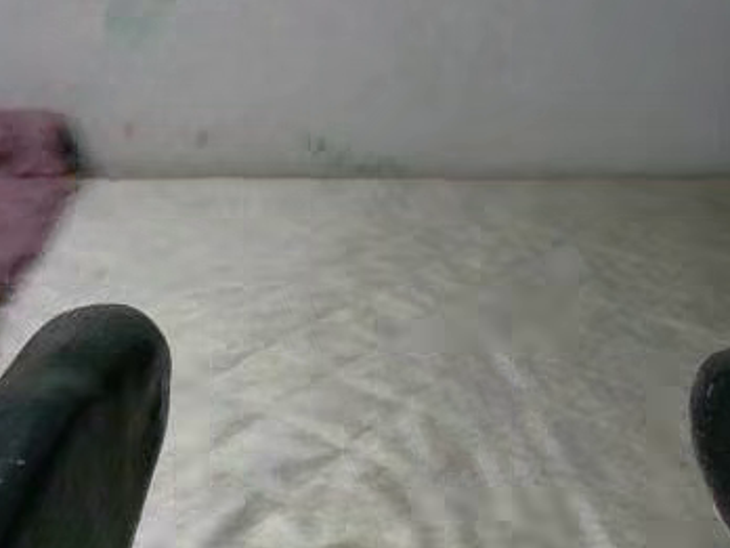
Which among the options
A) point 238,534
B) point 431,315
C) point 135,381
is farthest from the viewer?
point 431,315

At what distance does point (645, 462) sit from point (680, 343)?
0.27m

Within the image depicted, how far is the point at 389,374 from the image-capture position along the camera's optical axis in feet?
3.02

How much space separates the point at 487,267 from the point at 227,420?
0.51 meters

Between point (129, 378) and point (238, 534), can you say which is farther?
point (238, 534)

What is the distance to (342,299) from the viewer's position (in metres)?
1.08

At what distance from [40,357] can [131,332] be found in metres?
0.01

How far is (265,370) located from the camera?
36.04 inches

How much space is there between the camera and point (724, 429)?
0.308 feet

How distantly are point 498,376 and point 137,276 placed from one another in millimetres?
493

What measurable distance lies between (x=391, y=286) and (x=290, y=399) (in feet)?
0.99

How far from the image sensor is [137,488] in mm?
94

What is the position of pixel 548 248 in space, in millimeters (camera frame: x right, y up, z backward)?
(276, 37, -1277)

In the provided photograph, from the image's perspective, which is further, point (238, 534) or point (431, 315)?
point (431, 315)

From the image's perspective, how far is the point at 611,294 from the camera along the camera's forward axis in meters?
1.14

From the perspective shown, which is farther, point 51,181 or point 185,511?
point 51,181

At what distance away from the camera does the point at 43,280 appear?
3.587 feet

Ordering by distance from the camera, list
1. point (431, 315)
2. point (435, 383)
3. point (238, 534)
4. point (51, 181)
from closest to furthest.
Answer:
point (238, 534) → point (435, 383) → point (431, 315) → point (51, 181)

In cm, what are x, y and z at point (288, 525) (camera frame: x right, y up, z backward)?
(-6.4, -21.0, -69.8)

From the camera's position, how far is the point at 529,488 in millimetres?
755

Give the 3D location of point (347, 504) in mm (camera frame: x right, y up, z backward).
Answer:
(-15, -200, -724)

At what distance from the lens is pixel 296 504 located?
72.2 cm

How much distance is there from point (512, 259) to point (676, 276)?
0.769 feet
